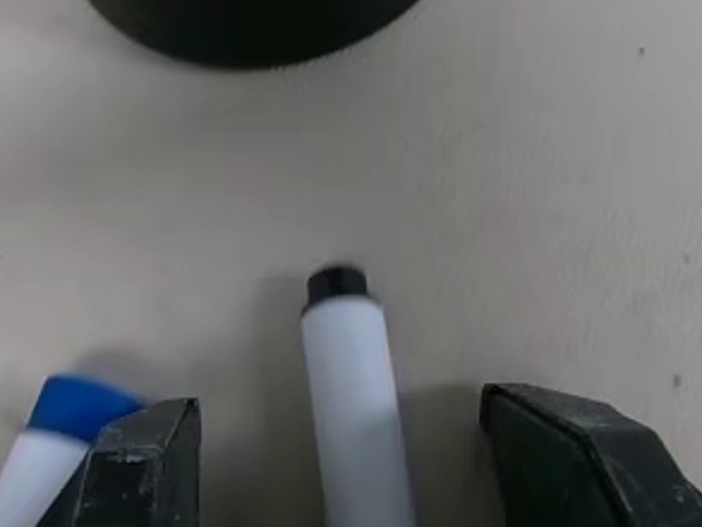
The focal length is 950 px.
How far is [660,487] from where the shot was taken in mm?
77

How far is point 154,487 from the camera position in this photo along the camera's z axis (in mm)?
77

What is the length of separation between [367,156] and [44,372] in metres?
0.053

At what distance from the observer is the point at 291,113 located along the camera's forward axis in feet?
0.453

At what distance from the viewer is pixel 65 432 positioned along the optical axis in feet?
0.341

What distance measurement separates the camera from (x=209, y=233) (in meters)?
0.128

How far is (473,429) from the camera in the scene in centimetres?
11.3

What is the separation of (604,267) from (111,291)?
0.211 ft

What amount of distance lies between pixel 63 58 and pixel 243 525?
78 mm

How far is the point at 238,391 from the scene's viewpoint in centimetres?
11.6

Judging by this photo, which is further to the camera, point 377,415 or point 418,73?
point 418,73

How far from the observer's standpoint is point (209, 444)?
0.112m

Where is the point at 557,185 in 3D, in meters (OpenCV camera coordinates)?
(0.027, -0.010, 0.132)

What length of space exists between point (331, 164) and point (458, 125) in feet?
0.062

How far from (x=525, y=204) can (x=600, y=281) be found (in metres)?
0.014

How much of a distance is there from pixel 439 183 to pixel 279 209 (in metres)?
0.022

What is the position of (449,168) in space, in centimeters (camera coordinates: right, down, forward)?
(1.3, -1.3, 13.3)

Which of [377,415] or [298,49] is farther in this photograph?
[298,49]

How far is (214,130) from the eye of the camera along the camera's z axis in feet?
0.447

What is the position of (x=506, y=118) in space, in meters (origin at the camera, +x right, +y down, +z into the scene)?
(0.022, -0.020, 0.137)
